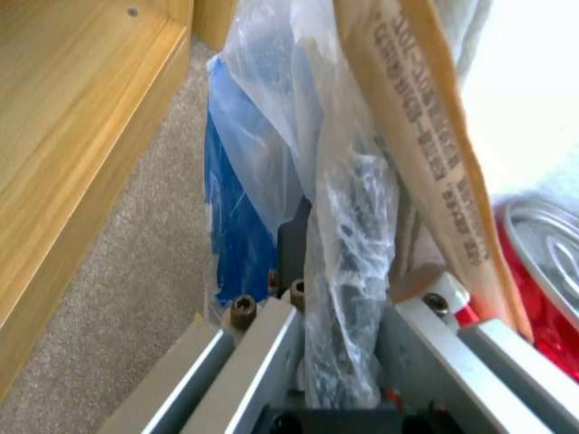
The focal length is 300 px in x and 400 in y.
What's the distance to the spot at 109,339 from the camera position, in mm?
about 372 mm

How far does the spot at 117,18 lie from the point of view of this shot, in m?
about 0.439 m

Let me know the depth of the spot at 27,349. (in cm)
about 32.9 cm

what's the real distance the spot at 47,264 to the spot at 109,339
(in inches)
about 4.2 in

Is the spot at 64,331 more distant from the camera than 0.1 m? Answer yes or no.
yes

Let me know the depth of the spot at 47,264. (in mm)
about 306 mm

